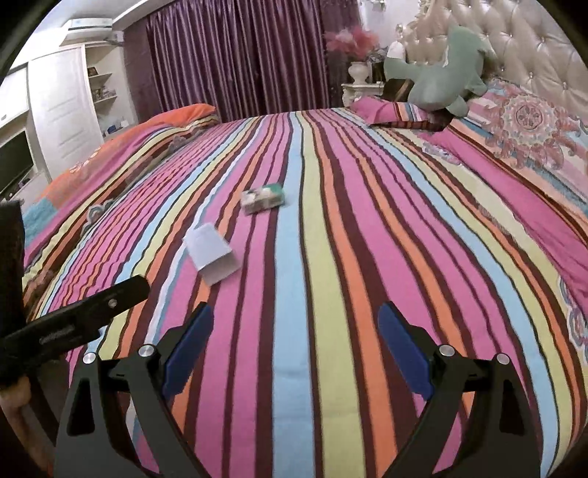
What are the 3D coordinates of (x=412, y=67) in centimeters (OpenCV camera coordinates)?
(58.5, -89.3, 78.2)

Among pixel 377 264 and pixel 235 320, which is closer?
pixel 235 320

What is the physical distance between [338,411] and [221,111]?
9.474ft

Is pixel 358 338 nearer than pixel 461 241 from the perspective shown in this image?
Yes

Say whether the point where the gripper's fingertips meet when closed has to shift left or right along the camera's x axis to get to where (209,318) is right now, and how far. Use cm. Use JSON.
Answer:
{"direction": "left", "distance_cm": 4.6}

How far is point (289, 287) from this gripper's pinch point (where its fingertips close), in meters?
0.11

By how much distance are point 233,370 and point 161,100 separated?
3.20m

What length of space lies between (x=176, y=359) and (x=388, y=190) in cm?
39.1

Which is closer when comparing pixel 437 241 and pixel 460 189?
pixel 437 241

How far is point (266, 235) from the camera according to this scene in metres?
0.31

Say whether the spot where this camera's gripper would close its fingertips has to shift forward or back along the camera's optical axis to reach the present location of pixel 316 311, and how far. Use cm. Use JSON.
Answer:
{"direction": "forward", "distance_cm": 8.4}

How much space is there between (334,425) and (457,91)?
0.84 meters

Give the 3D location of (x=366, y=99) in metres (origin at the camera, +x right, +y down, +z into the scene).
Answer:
(0.370, -0.774, 1.002)

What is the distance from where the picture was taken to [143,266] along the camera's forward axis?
29.2 cm

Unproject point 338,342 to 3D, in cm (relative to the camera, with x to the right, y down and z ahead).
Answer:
(3.6, 8.9, 18.5)

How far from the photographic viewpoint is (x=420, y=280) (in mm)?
221

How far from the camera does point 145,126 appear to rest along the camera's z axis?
722 mm

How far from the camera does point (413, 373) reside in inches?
2.69

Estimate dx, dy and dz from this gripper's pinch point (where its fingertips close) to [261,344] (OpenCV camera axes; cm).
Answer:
(-3.5, 5.8, 6.2)

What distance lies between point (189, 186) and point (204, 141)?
0.54 m

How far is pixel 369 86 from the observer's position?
1220mm

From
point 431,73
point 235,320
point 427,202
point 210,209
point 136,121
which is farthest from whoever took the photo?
point 136,121

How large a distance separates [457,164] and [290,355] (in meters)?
0.58

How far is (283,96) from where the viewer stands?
86.21 inches

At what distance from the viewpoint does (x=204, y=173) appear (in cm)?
53.5

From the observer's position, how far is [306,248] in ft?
0.93

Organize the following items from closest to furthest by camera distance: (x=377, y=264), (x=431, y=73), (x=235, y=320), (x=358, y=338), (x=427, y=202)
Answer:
(x=358, y=338)
(x=235, y=320)
(x=377, y=264)
(x=427, y=202)
(x=431, y=73)
